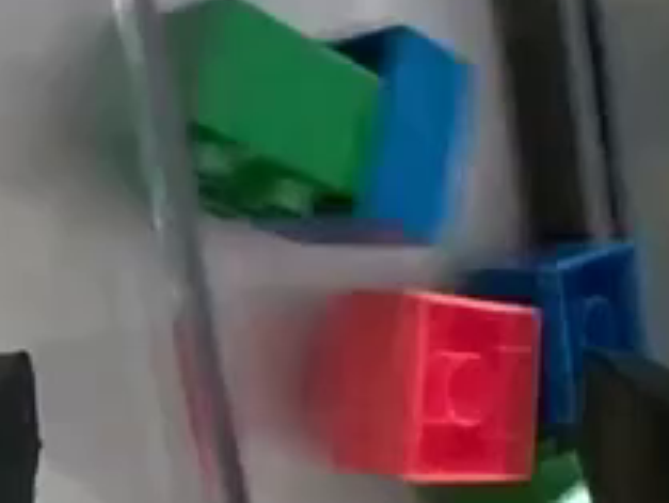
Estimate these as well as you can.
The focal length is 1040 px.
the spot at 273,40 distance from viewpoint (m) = 0.157
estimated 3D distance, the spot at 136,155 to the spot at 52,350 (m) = 0.037
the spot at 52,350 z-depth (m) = 0.167
